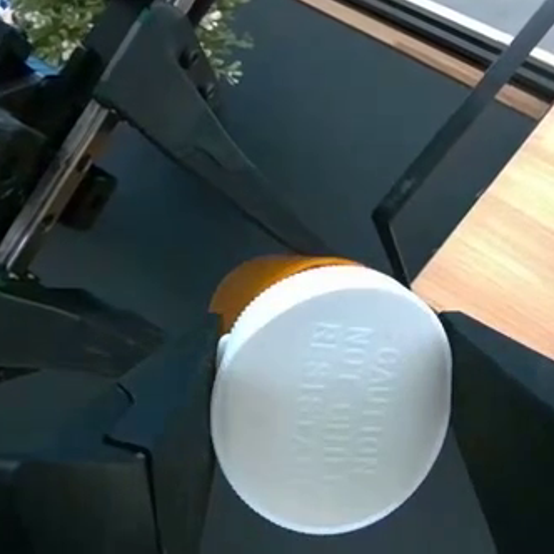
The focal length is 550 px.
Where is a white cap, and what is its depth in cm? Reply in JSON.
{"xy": [331, 399], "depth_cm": 8.9}
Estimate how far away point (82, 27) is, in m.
0.357
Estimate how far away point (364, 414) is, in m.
0.091
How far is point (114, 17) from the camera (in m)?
0.152
